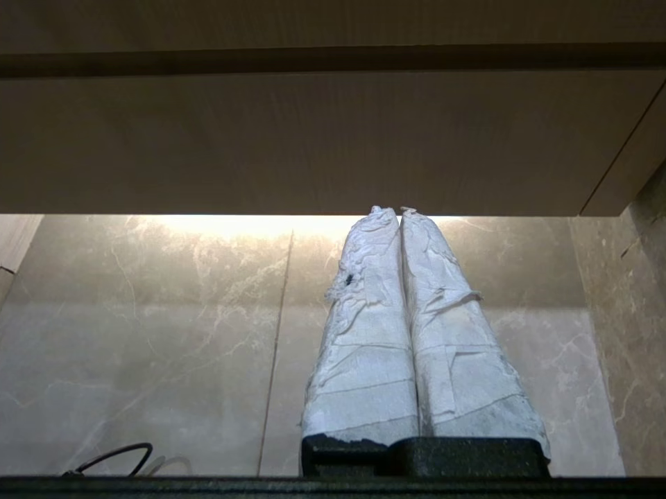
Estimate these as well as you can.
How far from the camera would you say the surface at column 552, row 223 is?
0.863 meters
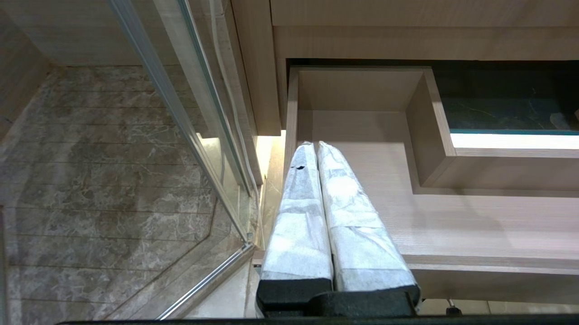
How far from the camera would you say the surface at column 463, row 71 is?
0.761 meters
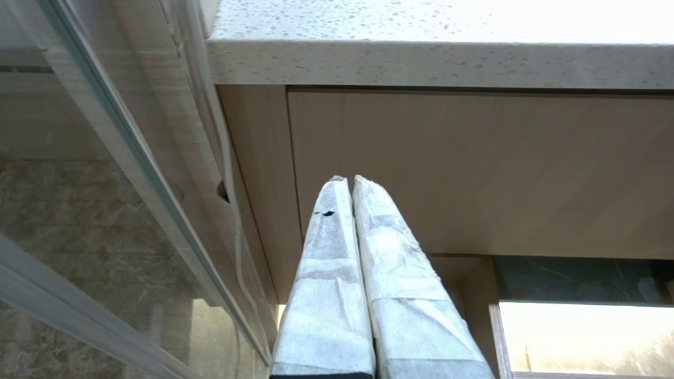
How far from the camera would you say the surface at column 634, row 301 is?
0.800 meters
